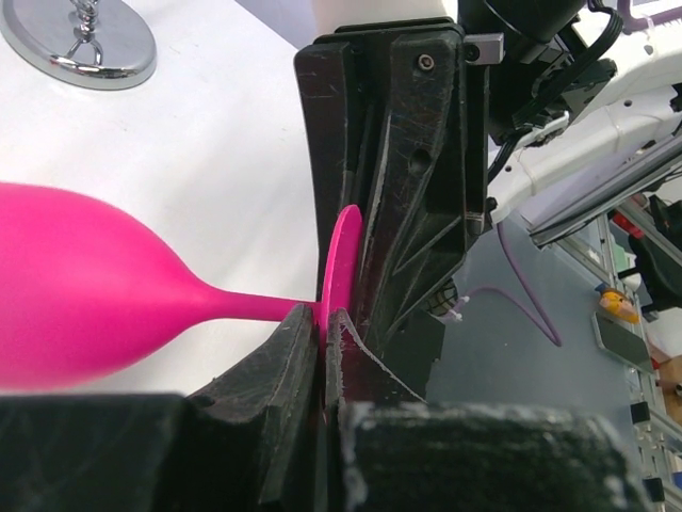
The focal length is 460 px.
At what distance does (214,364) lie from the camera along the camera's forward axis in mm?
397

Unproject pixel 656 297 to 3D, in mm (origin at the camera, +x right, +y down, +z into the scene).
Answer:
(1050, 137, 1526)

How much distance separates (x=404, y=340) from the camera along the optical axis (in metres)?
0.524

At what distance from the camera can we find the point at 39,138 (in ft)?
1.359

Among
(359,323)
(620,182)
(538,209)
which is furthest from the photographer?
(538,209)

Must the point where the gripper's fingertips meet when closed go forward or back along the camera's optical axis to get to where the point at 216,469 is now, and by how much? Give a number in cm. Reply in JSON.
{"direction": "back", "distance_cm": 10.5}

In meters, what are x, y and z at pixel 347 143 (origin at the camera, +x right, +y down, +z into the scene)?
(0.003, -0.044, 0.183)

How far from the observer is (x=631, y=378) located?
76.6 centimetres

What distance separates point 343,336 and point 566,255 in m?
0.855

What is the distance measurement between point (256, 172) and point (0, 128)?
0.243 metres

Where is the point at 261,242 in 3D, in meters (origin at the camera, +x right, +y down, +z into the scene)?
(-0.084, -0.014, 0.491)

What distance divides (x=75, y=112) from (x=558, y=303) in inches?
28.50

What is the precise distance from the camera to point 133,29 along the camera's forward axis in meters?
0.521

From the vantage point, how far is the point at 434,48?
159 millimetres

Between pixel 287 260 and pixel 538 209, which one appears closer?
pixel 287 260

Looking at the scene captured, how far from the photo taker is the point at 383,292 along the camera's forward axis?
6.98 inches

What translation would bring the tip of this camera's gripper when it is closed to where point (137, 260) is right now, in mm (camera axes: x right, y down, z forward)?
(-74, -16, 31)

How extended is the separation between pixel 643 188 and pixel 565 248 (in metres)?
0.192

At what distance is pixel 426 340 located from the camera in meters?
0.545

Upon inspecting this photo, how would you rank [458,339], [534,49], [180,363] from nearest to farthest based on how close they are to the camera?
1. [534,49]
2. [180,363]
3. [458,339]

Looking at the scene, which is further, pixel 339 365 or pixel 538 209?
pixel 538 209

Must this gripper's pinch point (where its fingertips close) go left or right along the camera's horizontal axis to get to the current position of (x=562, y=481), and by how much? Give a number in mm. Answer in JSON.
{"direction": "right", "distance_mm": 20}

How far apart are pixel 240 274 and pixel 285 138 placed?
22.0 cm

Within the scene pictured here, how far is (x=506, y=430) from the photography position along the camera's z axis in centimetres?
3.2

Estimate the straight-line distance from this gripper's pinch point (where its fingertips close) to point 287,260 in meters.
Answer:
0.351

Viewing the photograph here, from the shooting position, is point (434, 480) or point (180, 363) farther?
point (180, 363)

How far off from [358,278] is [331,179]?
4.2 cm
